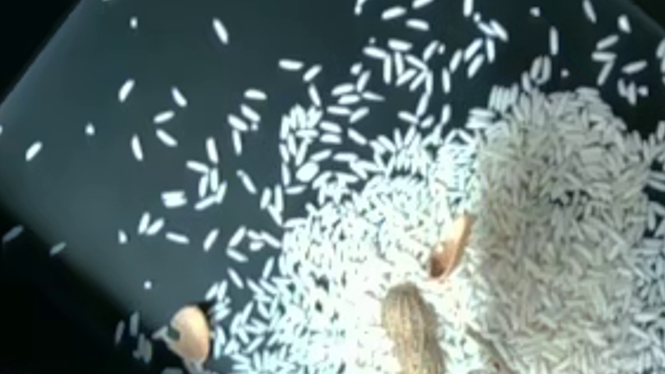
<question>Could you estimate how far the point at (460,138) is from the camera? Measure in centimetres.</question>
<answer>21.2 cm</answer>
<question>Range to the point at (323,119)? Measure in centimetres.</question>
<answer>22.0 cm</answer>
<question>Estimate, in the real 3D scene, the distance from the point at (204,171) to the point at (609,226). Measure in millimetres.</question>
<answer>114 mm</answer>
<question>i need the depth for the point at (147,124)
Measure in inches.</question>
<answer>9.0 in</answer>
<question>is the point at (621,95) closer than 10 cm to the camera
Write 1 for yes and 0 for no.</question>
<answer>0</answer>
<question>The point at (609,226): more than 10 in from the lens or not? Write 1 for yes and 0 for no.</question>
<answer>0</answer>
